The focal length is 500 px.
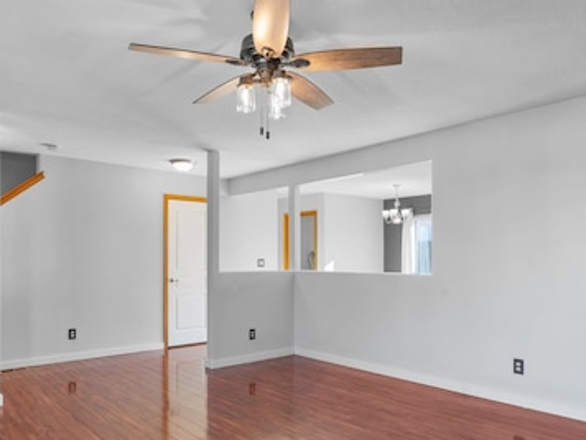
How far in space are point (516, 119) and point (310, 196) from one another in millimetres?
5262

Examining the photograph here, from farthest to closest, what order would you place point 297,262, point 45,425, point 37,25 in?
point 297,262 > point 45,425 > point 37,25

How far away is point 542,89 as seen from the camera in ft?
12.0

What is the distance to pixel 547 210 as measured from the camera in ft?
13.1

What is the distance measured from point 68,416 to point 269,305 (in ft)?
8.88

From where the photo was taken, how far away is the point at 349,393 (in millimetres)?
4425

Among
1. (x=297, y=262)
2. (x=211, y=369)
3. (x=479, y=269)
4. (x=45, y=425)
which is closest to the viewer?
(x=45, y=425)

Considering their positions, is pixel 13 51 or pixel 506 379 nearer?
pixel 13 51

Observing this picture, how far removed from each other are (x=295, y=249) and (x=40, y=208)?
3.03 metres

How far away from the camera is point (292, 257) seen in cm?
635

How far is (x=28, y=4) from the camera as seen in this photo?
2.40m

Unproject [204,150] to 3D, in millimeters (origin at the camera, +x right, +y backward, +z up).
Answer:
(-972, -5547, 750)

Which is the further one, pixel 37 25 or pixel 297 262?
pixel 297 262

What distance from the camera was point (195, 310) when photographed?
690 cm

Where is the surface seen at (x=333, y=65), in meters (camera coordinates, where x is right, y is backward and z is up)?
(0.19, -2.40, 0.72)

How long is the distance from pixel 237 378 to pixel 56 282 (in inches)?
98.1

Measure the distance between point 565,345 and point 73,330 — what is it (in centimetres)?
513

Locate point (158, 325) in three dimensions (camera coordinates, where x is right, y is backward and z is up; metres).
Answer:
(-1.78, -6.56, -1.41)

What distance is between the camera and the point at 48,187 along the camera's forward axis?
5818 millimetres

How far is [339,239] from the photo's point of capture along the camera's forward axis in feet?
30.3

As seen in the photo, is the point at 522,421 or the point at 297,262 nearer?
the point at 522,421

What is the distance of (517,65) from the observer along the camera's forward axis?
3200 millimetres

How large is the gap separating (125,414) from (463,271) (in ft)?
10.2
